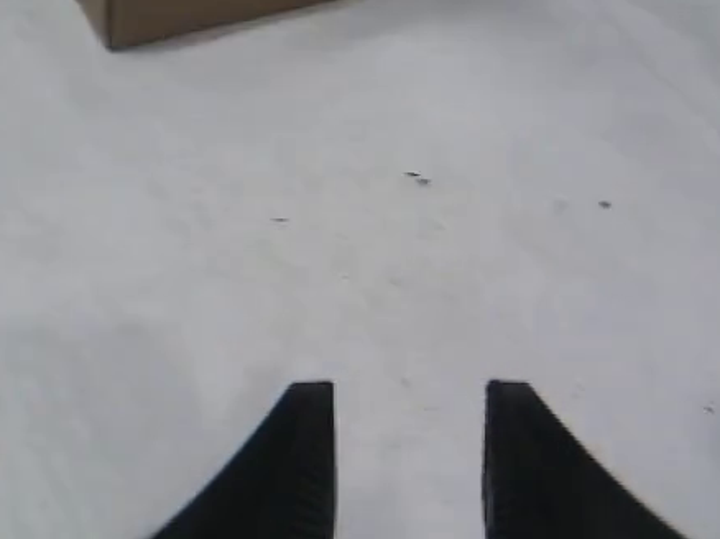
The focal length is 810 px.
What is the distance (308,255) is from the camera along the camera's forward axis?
14.72 inches

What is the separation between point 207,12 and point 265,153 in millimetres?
89

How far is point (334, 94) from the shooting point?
0.436m

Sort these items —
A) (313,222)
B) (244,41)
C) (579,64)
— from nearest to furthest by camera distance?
(313,222) → (244,41) → (579,64)

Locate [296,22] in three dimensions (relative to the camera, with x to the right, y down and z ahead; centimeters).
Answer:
(-3.6, -14.2, 46.2)

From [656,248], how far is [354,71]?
0.192 metres

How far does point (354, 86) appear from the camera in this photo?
443 millimetres

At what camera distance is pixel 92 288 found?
1.119 ft

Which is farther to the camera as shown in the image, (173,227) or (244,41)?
(244,41)

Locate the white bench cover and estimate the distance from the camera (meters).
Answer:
(615, 109), 0.485 meters

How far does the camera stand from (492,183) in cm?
42.6

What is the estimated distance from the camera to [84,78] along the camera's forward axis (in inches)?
15.82

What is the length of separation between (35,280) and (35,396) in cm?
5.1

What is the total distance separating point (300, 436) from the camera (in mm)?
99

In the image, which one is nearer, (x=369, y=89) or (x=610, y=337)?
(x=610, y=337)

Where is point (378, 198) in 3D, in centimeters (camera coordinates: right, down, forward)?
(0.9, -3.6, 40.3)

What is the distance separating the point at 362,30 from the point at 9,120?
199 mm

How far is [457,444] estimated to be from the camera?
1.112 feet
